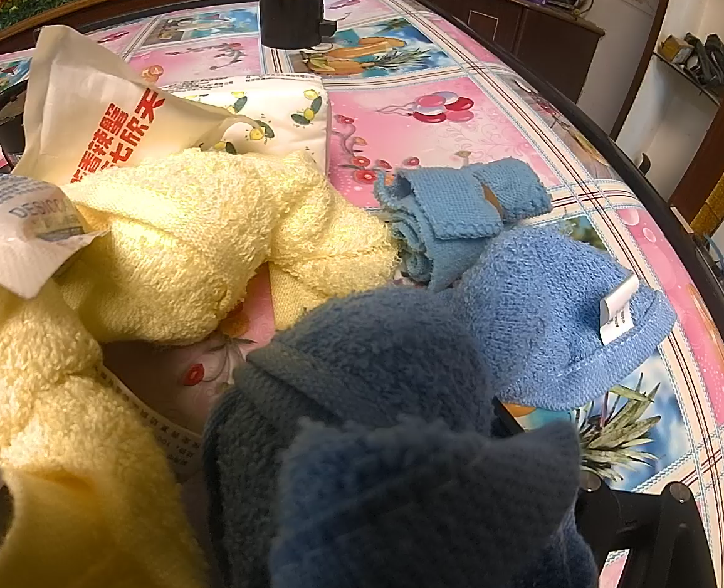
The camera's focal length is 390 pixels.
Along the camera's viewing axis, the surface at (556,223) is 16 centimeters out.
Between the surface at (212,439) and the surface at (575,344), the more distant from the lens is the surface at (575,344).
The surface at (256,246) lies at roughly 10 centimeters from the camera.
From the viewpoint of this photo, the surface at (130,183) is 9 centimeters away.
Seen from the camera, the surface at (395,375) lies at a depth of 7 centimeters.
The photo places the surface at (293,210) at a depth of 12 centimeters.
